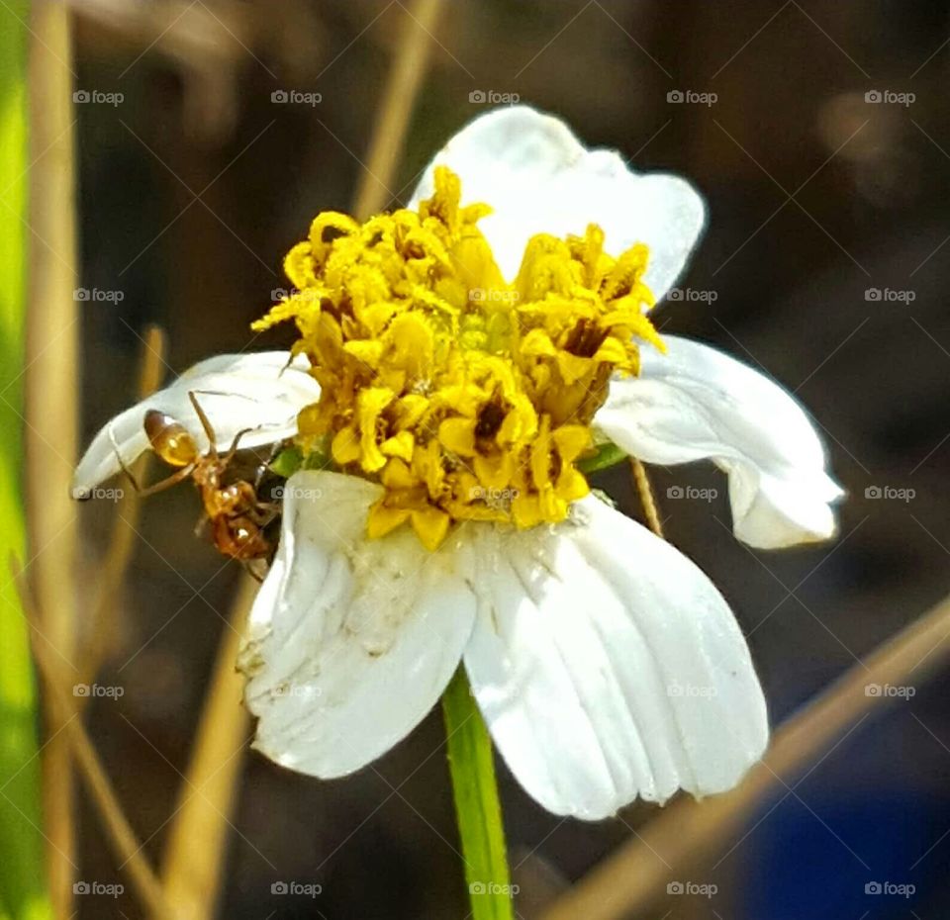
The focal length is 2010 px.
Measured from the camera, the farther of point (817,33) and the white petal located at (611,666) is point (817,33).
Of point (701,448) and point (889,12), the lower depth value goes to point (701,448).
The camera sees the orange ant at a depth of 0.059 meters.
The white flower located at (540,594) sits 0.056 meters from the camera.
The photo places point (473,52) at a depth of 0.078 meters.
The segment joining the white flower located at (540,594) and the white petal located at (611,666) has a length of 0.003 meters.
